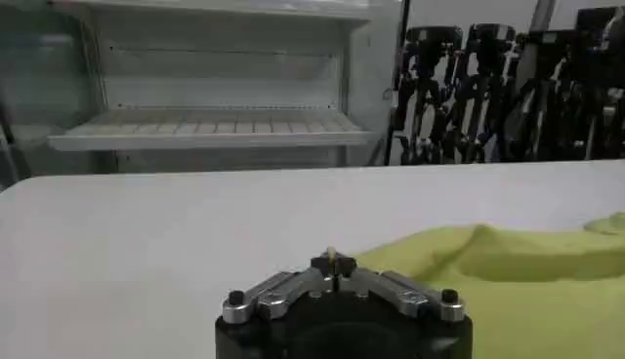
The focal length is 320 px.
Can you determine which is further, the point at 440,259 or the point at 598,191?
the point at 598,191

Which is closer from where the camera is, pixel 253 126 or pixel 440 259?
pixel 440 259

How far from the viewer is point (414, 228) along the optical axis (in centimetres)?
38.2

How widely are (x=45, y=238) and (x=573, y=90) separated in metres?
1.704

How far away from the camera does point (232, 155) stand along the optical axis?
50.81 inches

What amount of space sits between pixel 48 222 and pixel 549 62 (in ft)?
5.214

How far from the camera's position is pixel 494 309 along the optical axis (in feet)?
0.850

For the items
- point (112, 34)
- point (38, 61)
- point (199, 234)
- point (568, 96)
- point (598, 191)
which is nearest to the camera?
point (199, 234)

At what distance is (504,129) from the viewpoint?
1448 mm

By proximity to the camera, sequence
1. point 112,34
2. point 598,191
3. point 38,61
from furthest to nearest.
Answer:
1. point 112,34
2. point 38,61
3. point 598,191

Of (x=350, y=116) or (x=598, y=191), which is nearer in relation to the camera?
(x=598, y=191)

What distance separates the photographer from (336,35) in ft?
4.051

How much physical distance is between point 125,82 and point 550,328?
4.394ft

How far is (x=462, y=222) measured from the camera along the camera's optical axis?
398mm

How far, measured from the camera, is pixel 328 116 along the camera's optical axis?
121.0 cm

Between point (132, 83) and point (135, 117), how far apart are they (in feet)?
0.554

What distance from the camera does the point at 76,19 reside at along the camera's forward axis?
102.4 cm

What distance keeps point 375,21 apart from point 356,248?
0.840 m

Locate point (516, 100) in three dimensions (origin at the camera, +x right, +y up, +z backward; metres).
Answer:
(0.867, 0.354, -1.368)

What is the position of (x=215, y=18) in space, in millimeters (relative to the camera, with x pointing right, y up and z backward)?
(-348, 587, -1135)

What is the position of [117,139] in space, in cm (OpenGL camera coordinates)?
(-53.8, 12.2, -87.9)

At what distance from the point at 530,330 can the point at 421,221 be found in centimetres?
17.1

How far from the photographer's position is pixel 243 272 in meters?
0.297
